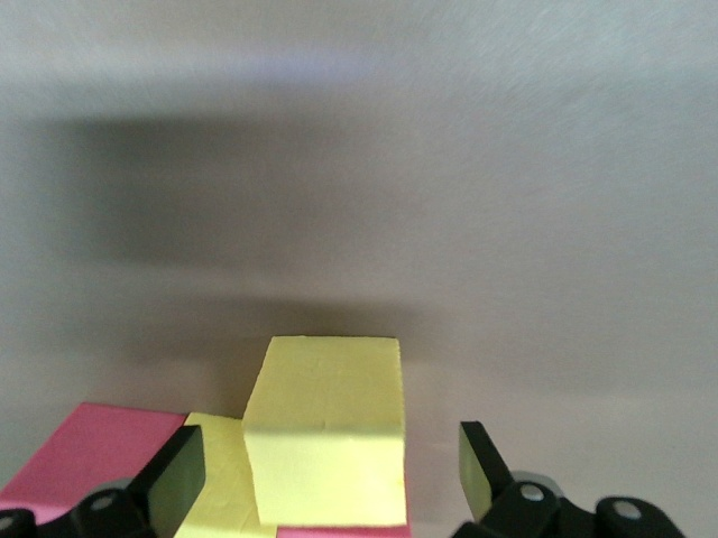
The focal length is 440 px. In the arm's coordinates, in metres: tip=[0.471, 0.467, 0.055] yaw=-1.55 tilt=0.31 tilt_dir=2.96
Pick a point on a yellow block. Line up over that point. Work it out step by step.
Yellow block: pixel (328, 428)
Going straight down, the gripper lands at: (333, 428)
Offset right in the picture ≈ -0.001 m
Offset up in the picture ≈ 0.004 m
Picture right, in the arm's axes = (cos(yaw), sin(yaw)) = (cos(-1.55), sin(-1.55)) = (0.021, -1.000)
Picture up, in the arm's axes = (-sin(yaw), cos(yaw)) = (1.000, 0.021)
Move = offset right * picture right + offset up * picture up = -0.001 * (0.021, -1.000) + 0.004 * (1.000, 0.021) = (0.004, 0.001) m
Goal = tip + move = (0.471, 0.467) + (0.004, 0.001) = (0.475, 0.468) m
Distance to move = sqrt(0.004^2 + 0.001^2) = 0.004 m
Lined up before moving (within 0.02 m)? 0.004 < 0.02, so yes
